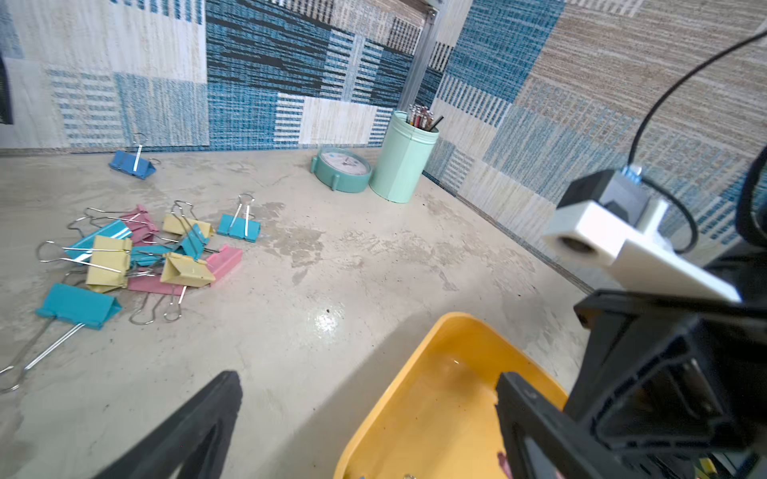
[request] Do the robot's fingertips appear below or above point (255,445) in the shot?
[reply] The robot's fingertips appear above point (255,445) in the shot.
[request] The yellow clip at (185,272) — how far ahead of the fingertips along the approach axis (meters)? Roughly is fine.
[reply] Around 0.15 meters forward.
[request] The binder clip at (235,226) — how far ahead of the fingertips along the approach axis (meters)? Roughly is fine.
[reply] Around 0.27 meters forward.
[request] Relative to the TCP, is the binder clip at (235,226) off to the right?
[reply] No.
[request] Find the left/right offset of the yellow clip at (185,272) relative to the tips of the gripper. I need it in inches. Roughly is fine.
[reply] Just about 7 inches left.
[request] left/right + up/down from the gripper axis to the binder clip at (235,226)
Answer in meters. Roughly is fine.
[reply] It's 0.18 meters left and 0.07 meters down.
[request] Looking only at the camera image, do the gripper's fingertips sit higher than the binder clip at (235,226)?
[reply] No.
